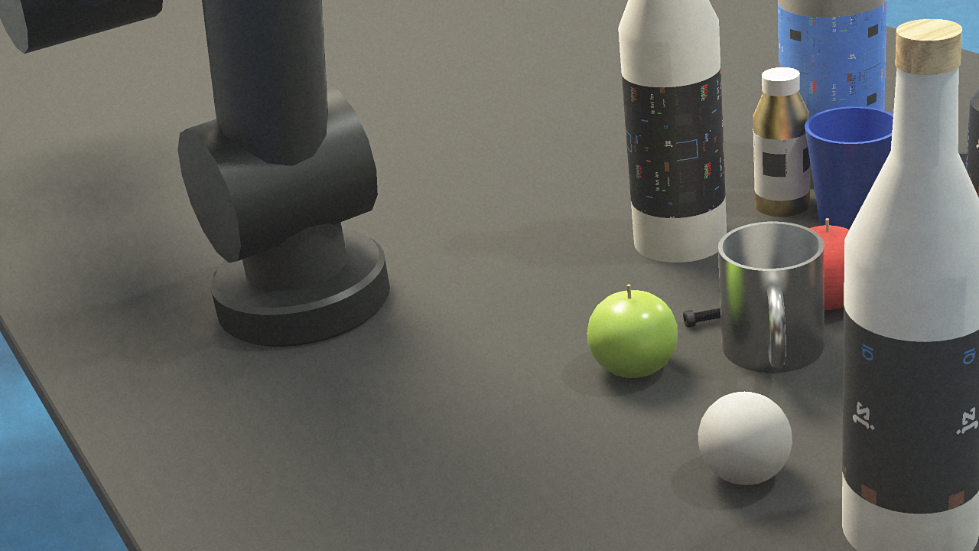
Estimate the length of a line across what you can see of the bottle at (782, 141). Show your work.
True size ≈ 4.2 cm
Edge pixels: (753, 141), (806, 141)
Apparent size = 806 - 753 = 53 px
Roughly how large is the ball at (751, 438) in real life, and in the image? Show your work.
True size ≈ 5.5 cm
Edge pixels: (698, 438), (791, 438)
Apparent size = 791 - 698 = 93 px
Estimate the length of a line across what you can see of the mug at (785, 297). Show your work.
True size ≈ 6.9 cm
Edge pixels: (720, 297), (823, 297)
Apparent size = 823 - 720 = 103 px
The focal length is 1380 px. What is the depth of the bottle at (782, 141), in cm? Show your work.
Depth = focal length × true size / apparent size = 1380 × 4.2 / 53 = 109.4 cm
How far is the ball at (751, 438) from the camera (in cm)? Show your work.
Depth = focal length × true size / apparent size = 1380 × 5.5 / 93 = 81.6 cm
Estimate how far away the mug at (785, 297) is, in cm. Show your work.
Depth = focal length × true size / apparent size = 1380 × 6.9 / 103 = 92.4 cm
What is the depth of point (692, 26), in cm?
101.5
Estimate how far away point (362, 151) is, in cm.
103.7
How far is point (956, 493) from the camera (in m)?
0.743
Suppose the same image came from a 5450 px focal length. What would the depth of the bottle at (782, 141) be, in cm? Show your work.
Depth = focal length × true size / apparent size = 5450 × 4.2 / 53 = 431.9 cm
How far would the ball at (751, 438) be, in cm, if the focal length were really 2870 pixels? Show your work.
Depth = focal length × true size / apparent size = 2870 × 5.5 / 93 = 169.7 cm
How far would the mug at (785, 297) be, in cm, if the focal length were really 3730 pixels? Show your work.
Depth = focal length × true size / apparent size = 3730 × 6.9 / 103 = 249.9 cm
